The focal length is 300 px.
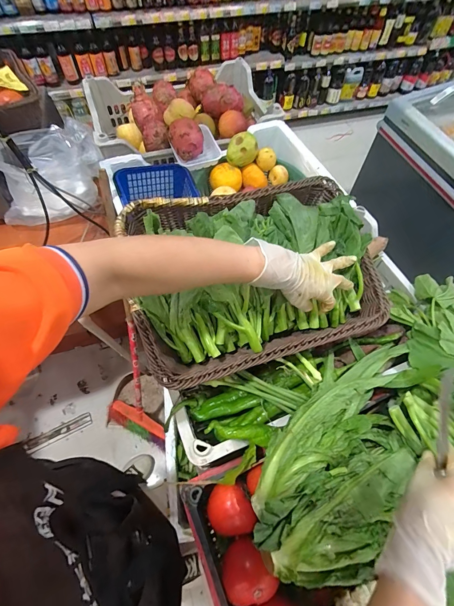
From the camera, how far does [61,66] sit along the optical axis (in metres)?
1.911

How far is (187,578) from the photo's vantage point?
1.064 meters

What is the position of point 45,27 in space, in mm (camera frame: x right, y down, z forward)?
(-1083, -1643, 1802)

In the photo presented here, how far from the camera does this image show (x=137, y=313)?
1.453ft

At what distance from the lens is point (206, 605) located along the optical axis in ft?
3.418

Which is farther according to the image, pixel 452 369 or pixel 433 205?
pixel 433 205

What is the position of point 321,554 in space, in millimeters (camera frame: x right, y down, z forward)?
(110, 290, 349)

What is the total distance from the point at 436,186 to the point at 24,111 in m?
1.824

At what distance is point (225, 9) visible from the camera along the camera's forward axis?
6.533ft

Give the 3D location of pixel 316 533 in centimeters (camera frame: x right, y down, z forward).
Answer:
(10.5, 27.0, 35.4)

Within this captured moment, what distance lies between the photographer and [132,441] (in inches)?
51.81

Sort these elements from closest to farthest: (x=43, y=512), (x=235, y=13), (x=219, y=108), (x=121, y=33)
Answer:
1. (x=43, y=512)
2. (x=219, y=108)
3. (x=121, y=33)
4. (x=235, y=13)

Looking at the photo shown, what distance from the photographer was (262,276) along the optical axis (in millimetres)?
370

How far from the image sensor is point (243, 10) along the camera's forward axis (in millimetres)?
2013

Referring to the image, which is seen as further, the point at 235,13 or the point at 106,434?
the point at 235,13

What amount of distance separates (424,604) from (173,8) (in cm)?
269.9

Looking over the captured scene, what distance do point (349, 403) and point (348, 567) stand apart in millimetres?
196

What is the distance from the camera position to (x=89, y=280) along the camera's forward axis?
26.8 centimetres

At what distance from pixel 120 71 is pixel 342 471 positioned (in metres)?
2.661

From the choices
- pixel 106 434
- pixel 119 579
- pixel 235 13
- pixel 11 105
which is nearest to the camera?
pixel 119 579

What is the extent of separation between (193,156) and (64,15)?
6.032 feet

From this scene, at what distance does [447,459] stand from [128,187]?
794 millimetres
